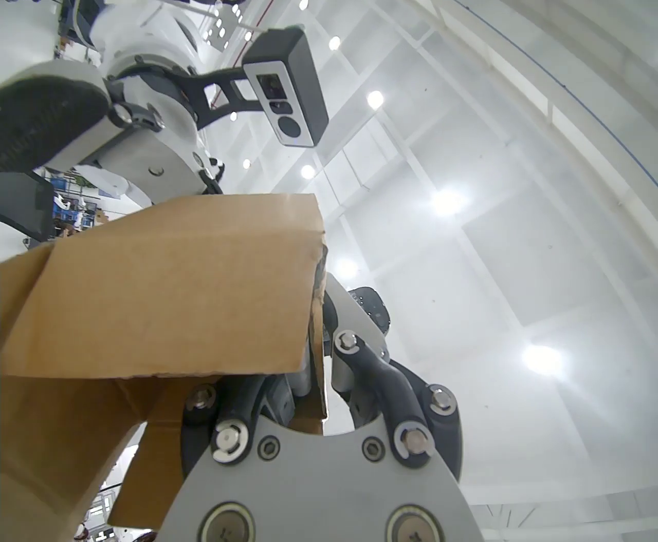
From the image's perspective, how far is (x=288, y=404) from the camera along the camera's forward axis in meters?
0.09

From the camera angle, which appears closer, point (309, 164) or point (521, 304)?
point (521, 304)

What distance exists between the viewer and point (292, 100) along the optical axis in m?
0.15

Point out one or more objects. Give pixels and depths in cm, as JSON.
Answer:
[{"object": "carton", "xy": [169, 287], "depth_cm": 6.9}]

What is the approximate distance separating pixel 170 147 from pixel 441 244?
521.9 centimetres

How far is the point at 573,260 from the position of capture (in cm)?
366.9

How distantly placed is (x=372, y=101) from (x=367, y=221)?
2659 mm

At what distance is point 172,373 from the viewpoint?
2.42 inches

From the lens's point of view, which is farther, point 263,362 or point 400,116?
point 400,116

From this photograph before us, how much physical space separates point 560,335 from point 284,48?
5.47 metres

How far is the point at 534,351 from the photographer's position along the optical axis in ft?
12.99

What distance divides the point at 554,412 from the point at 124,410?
588.0 centimetres

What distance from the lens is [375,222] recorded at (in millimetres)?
5470

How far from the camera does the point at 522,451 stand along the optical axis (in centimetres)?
403.1

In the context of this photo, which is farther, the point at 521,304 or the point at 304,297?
the point at 521,304

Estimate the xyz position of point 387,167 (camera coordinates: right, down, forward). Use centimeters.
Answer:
(144.5, -235.4, 522.3)

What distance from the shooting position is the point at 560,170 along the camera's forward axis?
3.72 m

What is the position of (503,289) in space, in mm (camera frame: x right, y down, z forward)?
(3192, 216, 4199)
